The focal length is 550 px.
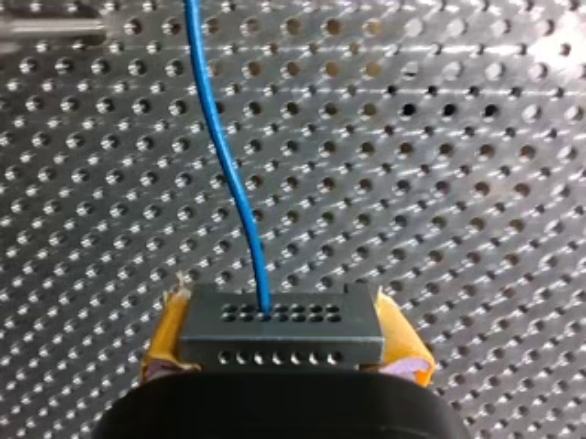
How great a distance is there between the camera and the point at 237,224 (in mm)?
313

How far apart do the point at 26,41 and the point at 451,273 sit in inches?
10.31

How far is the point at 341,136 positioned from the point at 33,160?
174mm

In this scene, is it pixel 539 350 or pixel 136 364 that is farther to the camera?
pixel 136 364

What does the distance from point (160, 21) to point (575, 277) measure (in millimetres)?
259

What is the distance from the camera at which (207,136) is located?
0.30 m

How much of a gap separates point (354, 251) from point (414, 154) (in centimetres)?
6.3

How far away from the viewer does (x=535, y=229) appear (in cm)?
30.1

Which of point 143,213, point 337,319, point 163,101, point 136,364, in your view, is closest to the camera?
point 337,319

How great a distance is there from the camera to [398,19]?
0.889ft

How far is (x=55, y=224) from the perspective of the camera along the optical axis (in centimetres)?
32.3

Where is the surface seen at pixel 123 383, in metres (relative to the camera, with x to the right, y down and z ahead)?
(-0.112, 0.108, 0.358)

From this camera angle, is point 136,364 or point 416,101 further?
point 136,364

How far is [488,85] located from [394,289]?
4.79 inches

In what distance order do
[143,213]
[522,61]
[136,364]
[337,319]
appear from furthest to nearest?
[136,364], [143,213], [522,61], [337,319]

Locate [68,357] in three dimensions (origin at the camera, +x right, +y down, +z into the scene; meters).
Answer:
(-0.147, 0.091, 0.355)

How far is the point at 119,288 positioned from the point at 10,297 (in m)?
0.08

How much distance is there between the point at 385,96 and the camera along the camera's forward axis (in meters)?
0.28

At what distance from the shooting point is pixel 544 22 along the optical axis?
26.6cm

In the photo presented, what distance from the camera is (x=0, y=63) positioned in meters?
0.30

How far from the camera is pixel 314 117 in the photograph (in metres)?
0.29

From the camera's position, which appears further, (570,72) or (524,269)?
(524,269)

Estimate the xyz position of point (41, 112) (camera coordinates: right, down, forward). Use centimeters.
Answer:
(-13.8, -5.9, 30.1)
